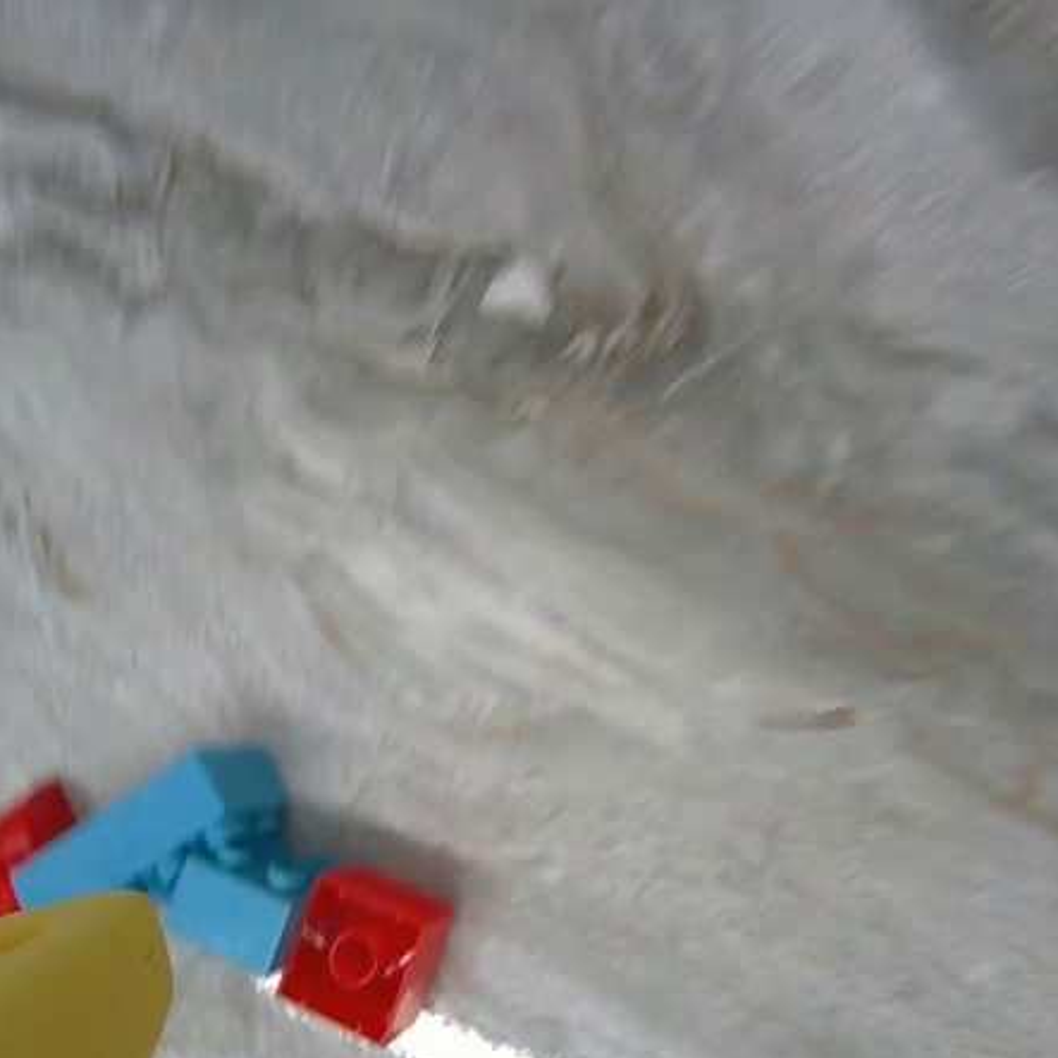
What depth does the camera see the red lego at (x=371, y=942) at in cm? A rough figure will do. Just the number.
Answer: 23
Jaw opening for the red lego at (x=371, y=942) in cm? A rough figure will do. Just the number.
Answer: 4
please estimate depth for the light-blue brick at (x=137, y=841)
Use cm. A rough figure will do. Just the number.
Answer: 24
